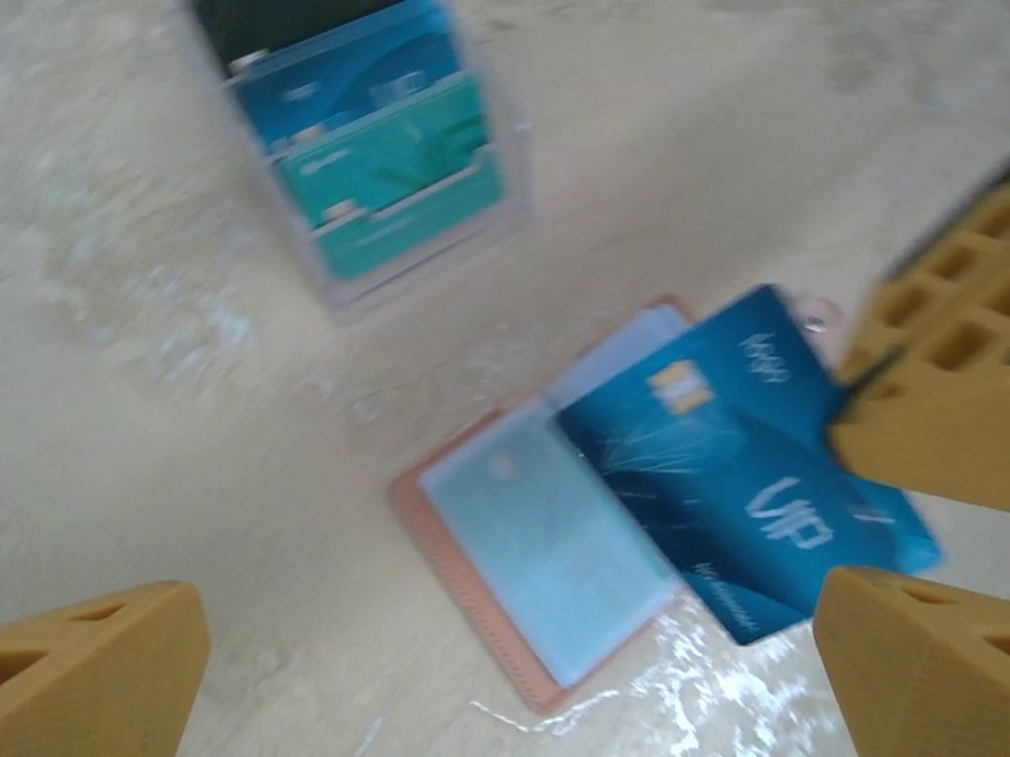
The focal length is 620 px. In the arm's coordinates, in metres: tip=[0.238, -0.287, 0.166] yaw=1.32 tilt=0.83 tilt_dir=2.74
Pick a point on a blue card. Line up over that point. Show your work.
Blue card: pixel (706, 440)
Spot straight below the gripper: (439, 602)
Error right in the picture ≈ 0.047 m
Error up in the picture ≈ 0.033 m
Picture right, in the arm's axes = (cos(yaw), sin(yaw)) = (cos(1.32), sin(1.32)) = (0.248, 0.969)
Picture up, in the arm's axes = (-sin(yaw), cos(yaw)) = (-0.969, 0.248)
Move = error right × picture right + error up × picture up = 0.047 × (0.248, 0.969) + 0.033 × (-0.969, 0.248) = (-0.020, 0.054) m
New position = tip + move = (0.238, -0.287) + (-0.020, 0.054) = (0.218, -0.233) m
Distance to move = √((-0.020)² + 0.054²) = 0.058 m
Lined up before the move (within 0.02 m)? 0.058 ≥ 0.02, so no
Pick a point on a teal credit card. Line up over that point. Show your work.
Teal credit card: pixel (576, 574)
Spot straight below the gripper: (439, 602)
Error right in the picture ≈ 0.052 m
Error up in the picture ≈ 0.010 m
Picture right, in the arm's axes = (cos(yaw), sin(yaw)) = (cos(1.32), sin(1.32)) = (0.248, 0.969)
Picture up, in the arm's axes = (-sin(yaw), cos(yaw)) = (-0.969, 0.248)
Move = error right × picture right + error up × picture up = 0.052 × (0.248, 0.969) + 0.010 × (-0.969, 0.248) = (0.003, 0.053) m
New position = tip + move = (0.238, -0.287) + (0.003, 0.053) = (0.241, -0.234) m
Distance to move = √(0.003² + 0.053²) = 0.053 m
Lined up before the move (within 0.02 m)? 0.053 ≥ 0.02, so no
